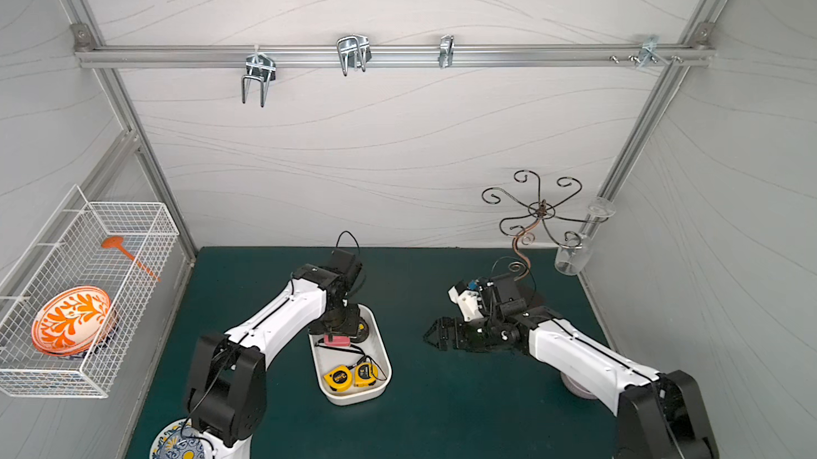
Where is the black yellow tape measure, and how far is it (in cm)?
(365, 373), 94.1 cm
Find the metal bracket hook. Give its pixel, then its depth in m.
(649, 53), 0.784 m
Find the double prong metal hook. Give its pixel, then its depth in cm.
(261, 66), 79.7 cm
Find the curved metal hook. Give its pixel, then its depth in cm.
(353, 51), 78.6 cm
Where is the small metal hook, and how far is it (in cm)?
(445, 59), 79.6 cm
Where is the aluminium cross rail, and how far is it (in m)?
(89, 54), 0.775 m
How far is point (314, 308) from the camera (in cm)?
64.6
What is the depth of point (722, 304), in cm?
77.4
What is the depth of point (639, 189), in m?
1.010
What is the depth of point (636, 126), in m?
0.965
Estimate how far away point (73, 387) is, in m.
0.576
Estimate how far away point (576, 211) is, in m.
0.867
